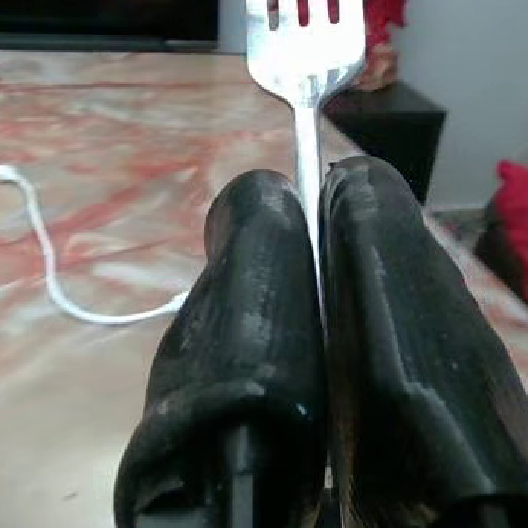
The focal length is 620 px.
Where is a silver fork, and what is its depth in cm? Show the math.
Pixel: (304, 64)
Endpoints: (257, 80), (353, 77)
Apparent span = sqrt((353 - 257)**2 + (80 - 77)**2) = 96 px
Physical span ~ 1.9 cm
Depth = focal length * physical span / apparent span = 620 * 1.9 / 96 = 12.3 cm
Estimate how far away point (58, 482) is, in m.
0.246
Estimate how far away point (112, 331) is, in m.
0.328
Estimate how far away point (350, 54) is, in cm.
12.0
